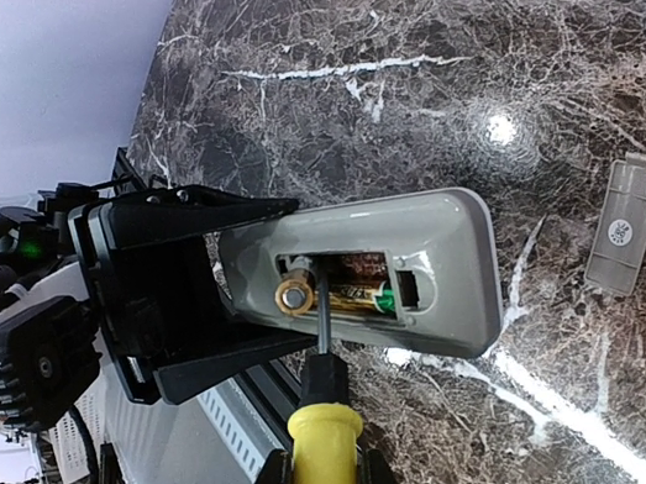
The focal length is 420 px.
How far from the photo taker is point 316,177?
0.293 metres

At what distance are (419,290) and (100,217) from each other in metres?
0.134

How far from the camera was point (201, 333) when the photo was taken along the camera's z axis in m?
0.204

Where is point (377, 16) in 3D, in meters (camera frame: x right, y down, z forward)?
(0.036, -0.152, 0.258)

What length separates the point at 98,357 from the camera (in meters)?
0.144

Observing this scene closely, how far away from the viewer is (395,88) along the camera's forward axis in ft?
0.806

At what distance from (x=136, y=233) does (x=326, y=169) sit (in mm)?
154

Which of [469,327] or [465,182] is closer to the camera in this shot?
[469,327]

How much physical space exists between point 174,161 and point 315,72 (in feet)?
0.808

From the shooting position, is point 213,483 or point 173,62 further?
point 173,62

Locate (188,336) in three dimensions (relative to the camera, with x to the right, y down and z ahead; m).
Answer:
(-0.067, 0.047, 0.200)

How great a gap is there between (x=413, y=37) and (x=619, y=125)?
13.5cm

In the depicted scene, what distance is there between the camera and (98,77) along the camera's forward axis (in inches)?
22.75

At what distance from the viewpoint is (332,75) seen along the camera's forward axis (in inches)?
11.27

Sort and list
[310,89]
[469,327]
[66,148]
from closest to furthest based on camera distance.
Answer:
[469,327] → [310,89] → [66,148]

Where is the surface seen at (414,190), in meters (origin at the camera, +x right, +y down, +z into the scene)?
(0.051, -0.029, 0.234)

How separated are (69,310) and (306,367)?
9.0 centimetres

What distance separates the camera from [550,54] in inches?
6.89

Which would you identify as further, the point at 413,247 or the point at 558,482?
the point at 558,482

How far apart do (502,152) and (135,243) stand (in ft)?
0.577

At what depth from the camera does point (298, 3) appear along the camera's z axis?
32.2cm

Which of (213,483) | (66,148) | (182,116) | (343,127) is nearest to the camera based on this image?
(343,127)

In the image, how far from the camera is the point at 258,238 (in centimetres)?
16.7
